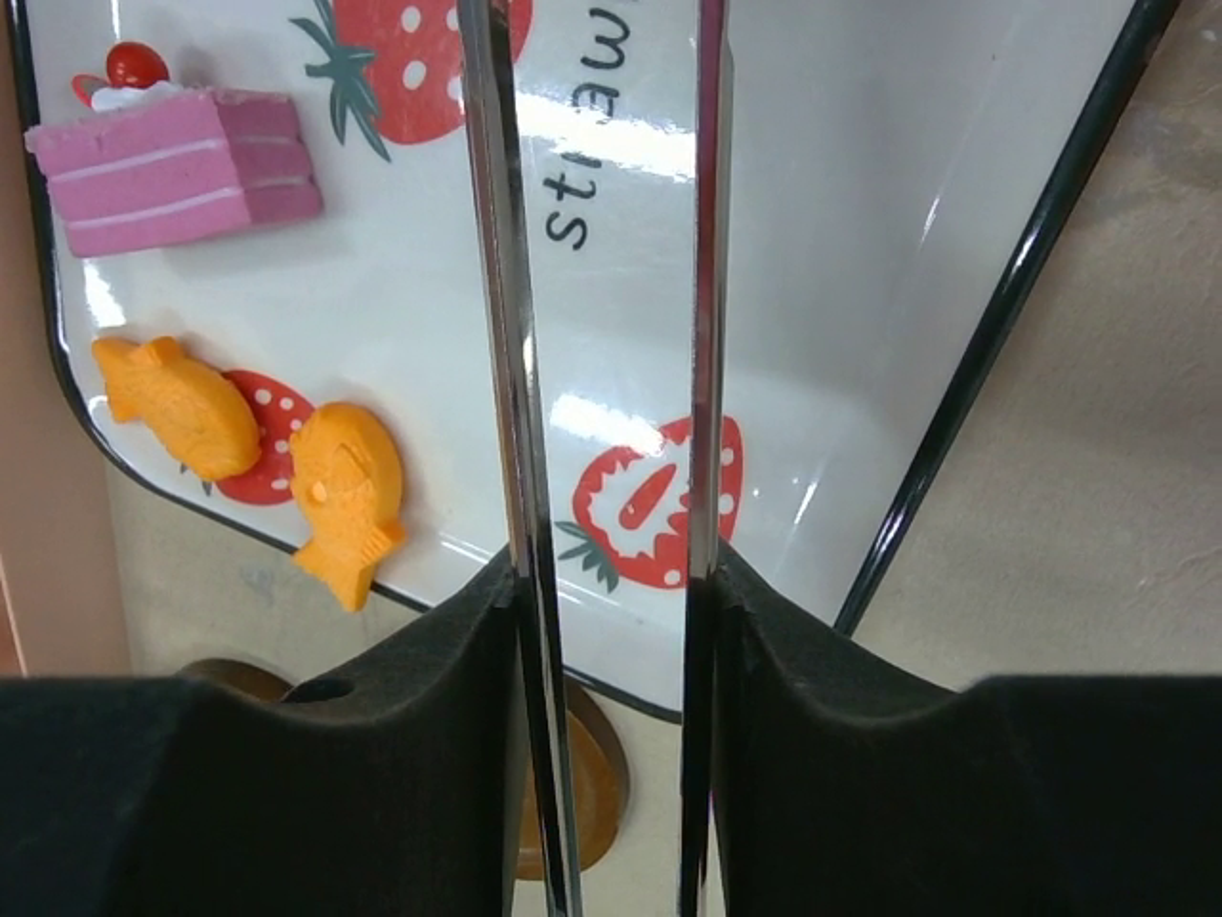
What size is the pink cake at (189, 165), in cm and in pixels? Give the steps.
Actual span ≈ 7.0 cm
Edges: (50, 193), (301, 143)
Span in the image = √((301 − 50)² + (193 − 143)²) = 256 px
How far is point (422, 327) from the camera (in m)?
0.214
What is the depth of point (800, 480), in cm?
19.6
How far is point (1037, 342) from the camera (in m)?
0.169
